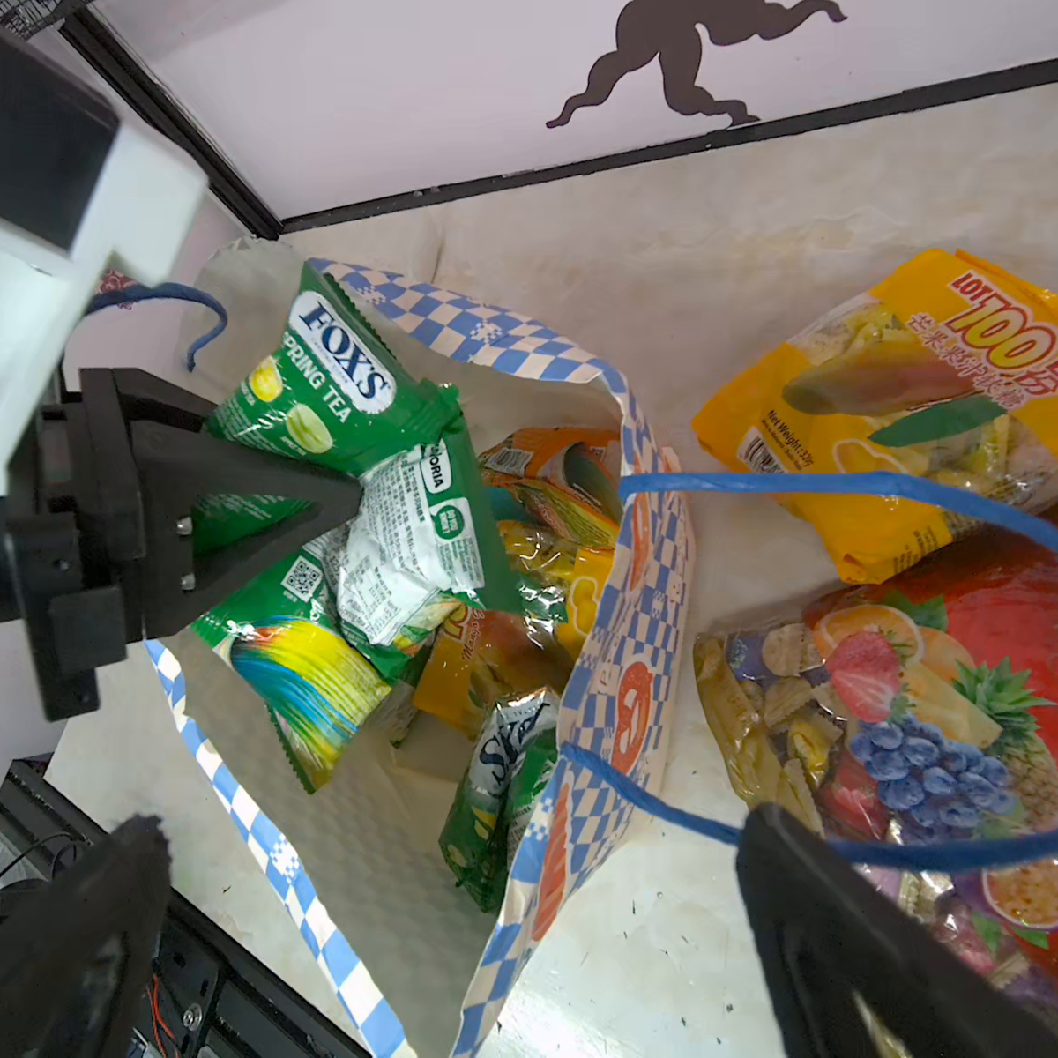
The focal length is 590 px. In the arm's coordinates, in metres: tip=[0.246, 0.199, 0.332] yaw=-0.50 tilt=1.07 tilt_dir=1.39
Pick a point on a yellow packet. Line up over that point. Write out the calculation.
Yellow packet: pixel (960, 380)
Spot straight below the gripper: (719, 852)
Gap right in the picture ≈ 0.170 m
Gap up in the picture ≈ 0.198 m
Picture right, in the arm's axes = (cos(yaw), sin(yaw)) = (cos(-0.50), sin(-0.50)) = (0.878, -0.479)
Picture up, in the arm's axes = (-sin(yaw), cos(yaw)) = (0.479, 0.878)
Move = gap right * picture right + gap up * picture up = 0.170 * (0.878, -0.479) + 0.198 * (0.479, 0.878) = (0.244, 0.092) m
New position = tip + move = (0.246, 0.199) + (0.244, 0.092) = (0.490, 0.291) m
Distance to move = sqrt(0.244^2 + 0.092^2) = 0.261 m
Already lined up (within 0.02 m)? 0.261 >= 0.02, so no
